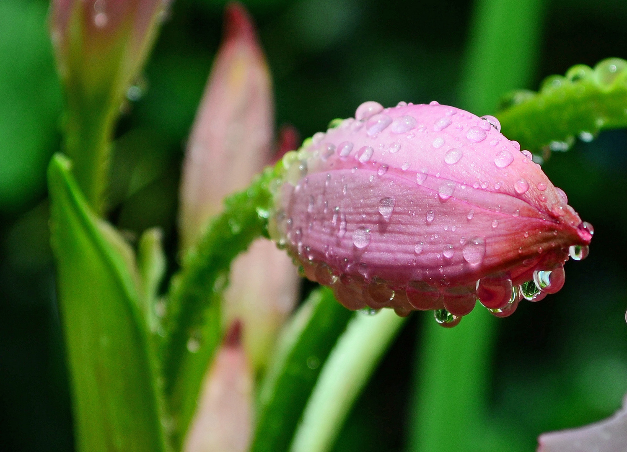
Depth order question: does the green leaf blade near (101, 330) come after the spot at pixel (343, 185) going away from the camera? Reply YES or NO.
YES

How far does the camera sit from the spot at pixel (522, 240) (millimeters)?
118 mm

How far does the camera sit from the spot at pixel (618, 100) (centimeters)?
14.1 cm

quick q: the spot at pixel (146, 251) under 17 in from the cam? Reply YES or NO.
YES

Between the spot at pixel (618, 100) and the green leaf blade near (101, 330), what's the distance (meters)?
0.085 m

